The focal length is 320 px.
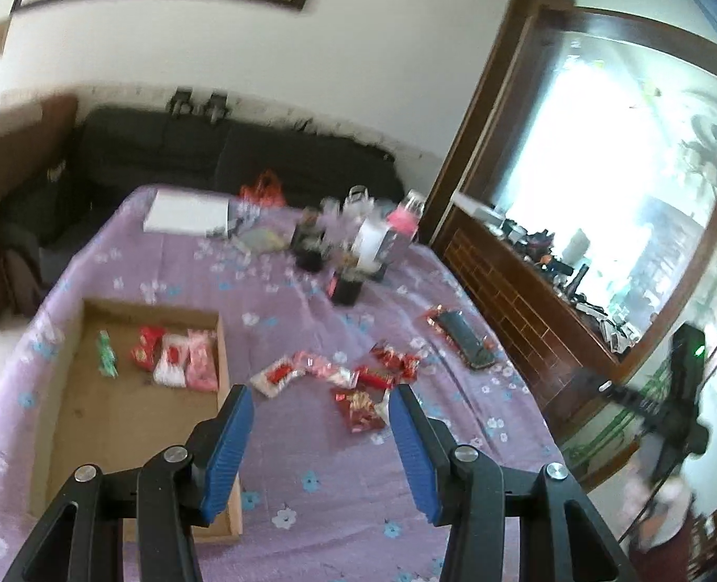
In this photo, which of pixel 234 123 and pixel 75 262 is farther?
pixel 234 123

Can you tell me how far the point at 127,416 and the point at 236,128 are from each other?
1501mm

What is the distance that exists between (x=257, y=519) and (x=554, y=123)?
206.5 cm

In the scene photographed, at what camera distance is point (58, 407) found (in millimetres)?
212

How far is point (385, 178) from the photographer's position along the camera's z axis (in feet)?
5.810

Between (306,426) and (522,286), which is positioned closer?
(306,426)

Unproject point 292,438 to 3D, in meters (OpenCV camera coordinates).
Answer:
(-0.073, 0.171, 0.340)

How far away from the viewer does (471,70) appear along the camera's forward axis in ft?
5.319

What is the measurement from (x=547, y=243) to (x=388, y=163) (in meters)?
0.978

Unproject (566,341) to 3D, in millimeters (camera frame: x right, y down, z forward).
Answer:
(755, 167, 980)

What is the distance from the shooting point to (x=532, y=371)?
1.090m

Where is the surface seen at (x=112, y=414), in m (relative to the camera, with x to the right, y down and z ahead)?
(-0.258, 0.130, 0.251)

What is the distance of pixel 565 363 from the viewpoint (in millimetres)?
972

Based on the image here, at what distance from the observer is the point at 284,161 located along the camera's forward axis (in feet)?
4.976

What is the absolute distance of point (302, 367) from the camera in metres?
0.427

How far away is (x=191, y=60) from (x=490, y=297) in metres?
1.875

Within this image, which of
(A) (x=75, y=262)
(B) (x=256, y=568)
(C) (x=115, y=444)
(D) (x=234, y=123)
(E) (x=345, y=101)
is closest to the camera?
(B) (x=256, y=568)

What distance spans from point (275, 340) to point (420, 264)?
1.741ft

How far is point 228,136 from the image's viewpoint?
136.2cm

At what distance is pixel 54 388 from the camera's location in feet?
0.703

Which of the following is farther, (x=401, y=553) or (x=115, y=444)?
(x=401, y=553)

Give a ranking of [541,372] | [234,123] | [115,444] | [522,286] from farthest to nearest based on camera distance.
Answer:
[234,123], [522,286], [541,372], [115,444]

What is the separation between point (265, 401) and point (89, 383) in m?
0.221
